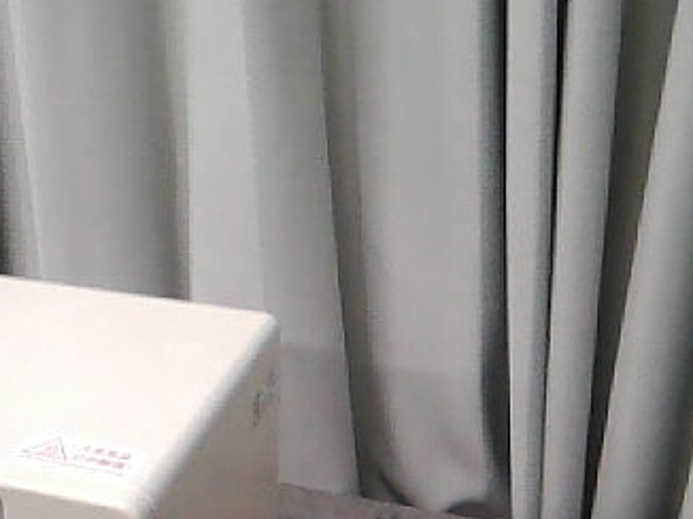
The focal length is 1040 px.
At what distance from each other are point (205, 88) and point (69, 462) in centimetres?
34.4

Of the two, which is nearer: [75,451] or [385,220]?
[75,451]

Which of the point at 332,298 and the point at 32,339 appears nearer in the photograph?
the point at 32,339

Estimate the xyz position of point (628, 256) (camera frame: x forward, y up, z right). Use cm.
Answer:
(71.9, 0.1, 18.7)

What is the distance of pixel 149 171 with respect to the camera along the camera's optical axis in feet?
2.515

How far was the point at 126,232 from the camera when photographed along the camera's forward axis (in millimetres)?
770

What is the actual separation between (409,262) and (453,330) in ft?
0.192

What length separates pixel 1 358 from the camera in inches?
20.41

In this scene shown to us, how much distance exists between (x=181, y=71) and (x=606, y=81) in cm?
28.1

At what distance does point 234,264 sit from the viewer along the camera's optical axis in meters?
0.738

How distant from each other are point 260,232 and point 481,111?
0.166 meters

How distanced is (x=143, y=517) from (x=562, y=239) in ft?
1.267

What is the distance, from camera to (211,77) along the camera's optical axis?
0.701m

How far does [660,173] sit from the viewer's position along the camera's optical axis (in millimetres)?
691

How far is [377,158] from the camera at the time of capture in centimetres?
74.0

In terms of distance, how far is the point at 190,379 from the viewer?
0.507 meters

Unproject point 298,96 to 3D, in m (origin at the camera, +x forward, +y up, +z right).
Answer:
(0.698, 0.108, -0.032)

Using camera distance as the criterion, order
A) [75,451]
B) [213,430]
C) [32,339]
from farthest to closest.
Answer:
[32,339] → [213,430] → [75,451]

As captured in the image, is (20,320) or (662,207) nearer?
(20,320)

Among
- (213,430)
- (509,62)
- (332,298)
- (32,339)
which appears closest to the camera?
(213,430)

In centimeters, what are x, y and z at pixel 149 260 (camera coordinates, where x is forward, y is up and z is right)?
(78.6, -0.1, -15.0)

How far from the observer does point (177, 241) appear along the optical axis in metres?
0.790

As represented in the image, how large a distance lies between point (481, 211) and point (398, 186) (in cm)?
6.2
